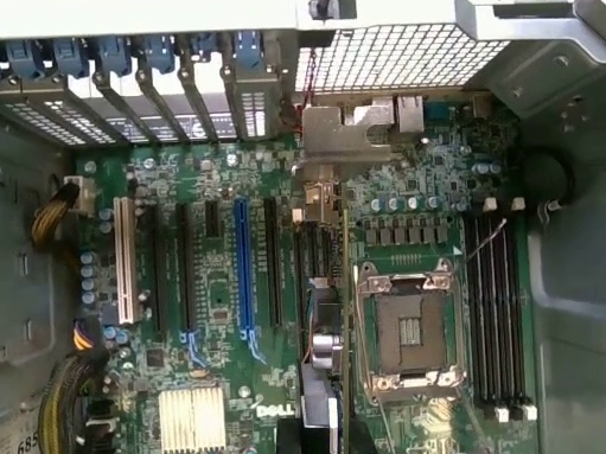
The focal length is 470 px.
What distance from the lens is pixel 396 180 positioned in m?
0.343

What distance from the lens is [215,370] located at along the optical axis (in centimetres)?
32.0

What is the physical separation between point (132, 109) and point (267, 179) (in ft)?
0.357

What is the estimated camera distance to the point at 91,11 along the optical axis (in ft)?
0.597

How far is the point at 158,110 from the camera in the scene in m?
0.261

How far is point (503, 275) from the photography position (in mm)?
341

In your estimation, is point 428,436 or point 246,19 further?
point 428,436

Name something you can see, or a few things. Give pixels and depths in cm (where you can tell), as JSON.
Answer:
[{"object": "gpu", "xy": [319, 319]}, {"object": "CPU socket", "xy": [404, 336], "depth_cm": 33.3}]

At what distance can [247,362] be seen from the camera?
0.322 meters

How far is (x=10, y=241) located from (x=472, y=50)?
268 mm

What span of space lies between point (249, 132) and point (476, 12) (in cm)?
15.5

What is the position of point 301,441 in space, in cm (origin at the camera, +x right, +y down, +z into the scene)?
(0.0, 5.5, 11.6)

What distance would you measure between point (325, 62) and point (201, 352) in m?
0.206

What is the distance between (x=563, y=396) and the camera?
1.009 feet

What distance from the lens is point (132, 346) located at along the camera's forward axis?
31.8 cm

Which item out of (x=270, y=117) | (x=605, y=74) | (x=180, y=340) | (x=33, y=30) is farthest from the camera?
(x=180, y=340)

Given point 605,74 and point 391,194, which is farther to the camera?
point 391,194

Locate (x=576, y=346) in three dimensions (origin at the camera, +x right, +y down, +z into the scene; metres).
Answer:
(0.173, 0.076, 0.295)
